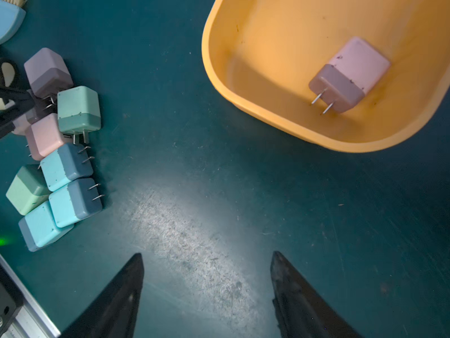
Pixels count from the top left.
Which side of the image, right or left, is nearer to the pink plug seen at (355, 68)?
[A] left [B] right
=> [B] right
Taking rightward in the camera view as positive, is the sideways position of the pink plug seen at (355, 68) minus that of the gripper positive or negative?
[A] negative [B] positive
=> [B] positive
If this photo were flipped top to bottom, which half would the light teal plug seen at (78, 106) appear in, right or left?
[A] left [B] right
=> [A] left
